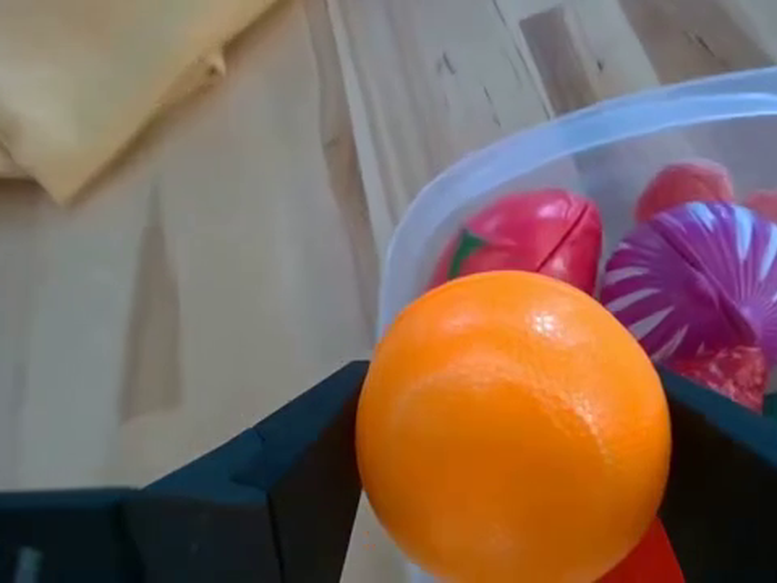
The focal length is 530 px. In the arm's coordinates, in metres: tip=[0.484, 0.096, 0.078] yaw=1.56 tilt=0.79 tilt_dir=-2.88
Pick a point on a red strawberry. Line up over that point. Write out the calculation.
Red strawberry: pixel (729, 370)
Going straight down, the gripper lands at: (502, 383)
Offset right in the picture ~ 0.051 m
Offset up in the picture ~ 0.008 m
Picture right, in the arm's axes = (cos(yaw), sin(yaw)) = (cos(1.56), sin(1.56)) = (0.011, 1.000)
Picture up, in the arm's axes = (-sin(yaw), cos(yaw)) = (-1.000, 0.011)
Move = offset right * picture right + offset up * picture up = 0.051 * (0.011, 1.000) + 0.008 * (-1.000, 0.011) = (-0.007, 0.051) m
Target = tip + move = (0.484, 0.096) + (-0.007, 0.051) = (0.477, 0.147) m
Length of the move = sqrt((-0.007)**2 + 0.051**2) = 0.051 m
Lined up already (within 0.02 m)? 0.051 >= 0.02, so no
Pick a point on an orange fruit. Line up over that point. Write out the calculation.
Orange fruit: pixel (513, 418)
Going straight down, the gripper lands at: (502, 383)
Offset right in the picture ~ 0.006 m
Offset up in the picture ~ -0.012 m
Picture right, in the arm's axes = (cos(yaw), sin(yaw)) = (cos(1.56), sin(1.56)) = (0.011, 1.000)
Picture up, in the arm's axes = (-sin(yaw), cos(yaw)) = (-1.000, 0.011)
Move = offset right * picture right + offset up * picture up = 0.006 * (0.011, 1.000) + (-0.012) * (-1.000, 0.011) = (0.012, 0.006) m
Target = tip + move = (0.484, 0.096) + (0.012, 0.006) = (0.496, 0.102) m
Length of the move = sqrt(0.012**2 + 0.006**2) = 0.013 m
Lined up already (within 0.02 m)? 0.013 < 0.02, so yes
